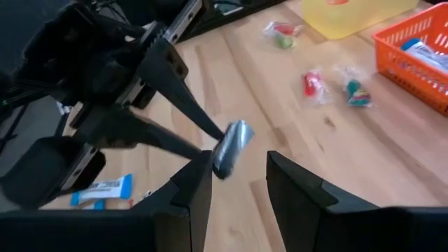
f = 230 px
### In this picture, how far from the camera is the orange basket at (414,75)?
It's about 10.6 inches away.

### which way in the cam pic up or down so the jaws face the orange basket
Up, as the camera sees it.

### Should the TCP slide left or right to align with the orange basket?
It's right for the orange basket.

